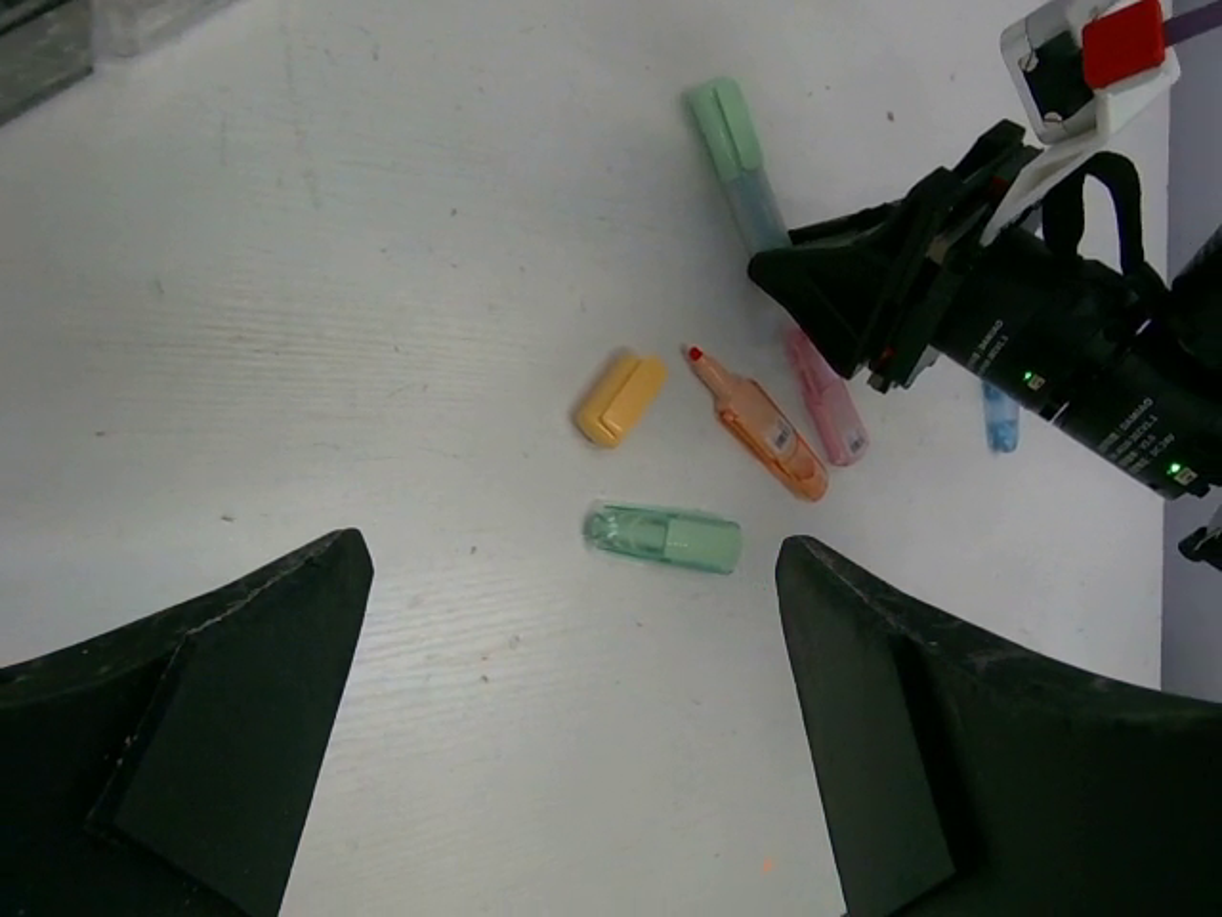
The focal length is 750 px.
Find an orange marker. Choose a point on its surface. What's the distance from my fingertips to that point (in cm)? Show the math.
Where the fingertips would meet: pixel (569, 550), depth ≈ 14.9 cm
Orange marker: pixel (749, 411), depth ≈ 37.6 cm
Forward = object depth - fingertip depth = 37.6 - 14.9 = 22.7 cm
Right of the fingertips ≈ 8.2 cm
Down from the fingertips ≈ -4.4 cm
Straight-line distance = sqrt(forward^2 + right^2 + down^2) = sqrt(22.7^2 + 8.2^2 + (-4.4)^2) = 24.5 cm
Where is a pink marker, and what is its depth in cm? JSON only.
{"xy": [829, 402], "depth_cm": 40.8}
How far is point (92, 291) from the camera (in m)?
0.238
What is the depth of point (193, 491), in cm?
25.6
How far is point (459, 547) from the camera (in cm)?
30.9
